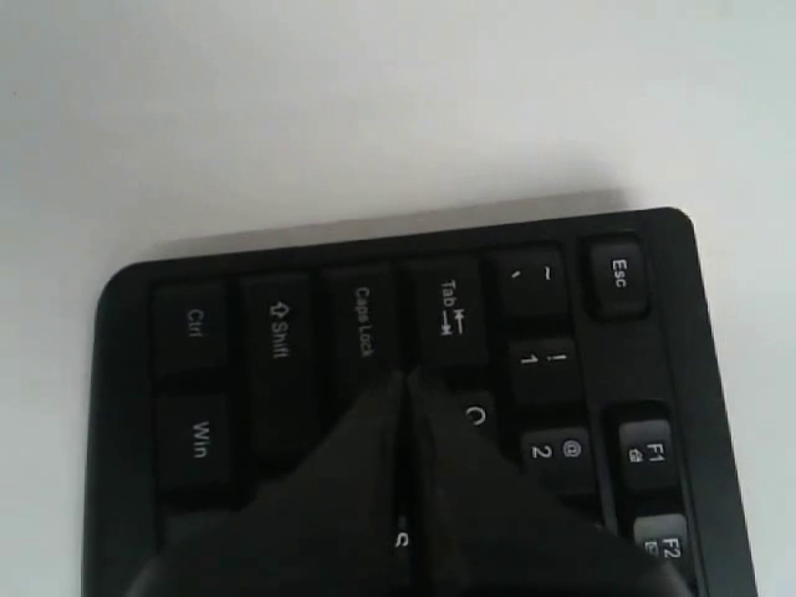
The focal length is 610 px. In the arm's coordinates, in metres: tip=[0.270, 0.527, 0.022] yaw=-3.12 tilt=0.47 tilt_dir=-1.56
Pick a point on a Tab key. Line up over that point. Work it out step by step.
Tab key: pixel (448, 312)
Where the gripper would land: (400, 425)
Gap right in the image: about 0.010 m
Gap up in the image: about 0.027 m
Image right, in the arm's axes = (cos(yaw), sin(yaw)) = (cos(-3.12), sin(-3.12)) = (-1.000, -0.022)
Image up, in the arm's axes = (-sin(yaw), cos(yaw)) = (0.022, -1.000)
Move = gap right * image right + gap up * image up = 0.010 * (-1.000, -0.022) + 0.027 * (0.022, -1.000) = (-0.009, -0.027) m
Goal = tip + move = (0.270, 0.527) + (-0.009, -0.027) = (0.261, 0.500) m
Distance to move = sqrt((-0.009)^2 + (-0.027)^2) = 0.028 m
Lined up before moving (within 0.02 m)? 0.028 >= 0.02, so no
